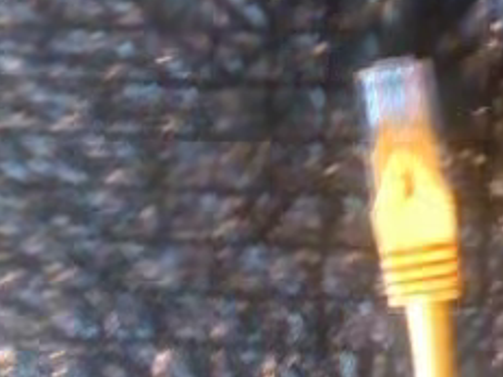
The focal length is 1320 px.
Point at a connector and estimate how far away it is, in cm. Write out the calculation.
Location: (412, 199)
Edges: (399, 58), (422, 299)
Size in the image = sqrt((422 - 399)^2 + (299 - 58)^2) = 242 px
True size ≈ 3.7 cm
Depth = focal length * true size / size in the image = 1320 * 3.7 / 242 = 20.2 cm
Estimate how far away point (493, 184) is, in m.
0.21
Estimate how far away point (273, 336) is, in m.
0.22
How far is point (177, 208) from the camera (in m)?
0.22
